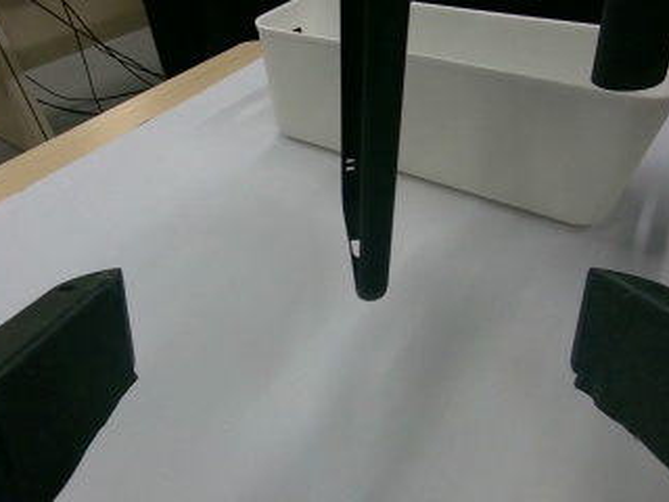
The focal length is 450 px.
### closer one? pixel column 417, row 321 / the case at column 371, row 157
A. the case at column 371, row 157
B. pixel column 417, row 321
A

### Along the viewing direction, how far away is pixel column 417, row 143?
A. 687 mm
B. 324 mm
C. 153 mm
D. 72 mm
B

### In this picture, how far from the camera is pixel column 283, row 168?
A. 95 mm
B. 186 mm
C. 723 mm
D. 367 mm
D

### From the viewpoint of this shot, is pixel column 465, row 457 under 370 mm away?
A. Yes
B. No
A

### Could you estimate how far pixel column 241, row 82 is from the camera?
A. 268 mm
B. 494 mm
B

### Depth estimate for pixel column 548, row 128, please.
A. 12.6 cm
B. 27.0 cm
B

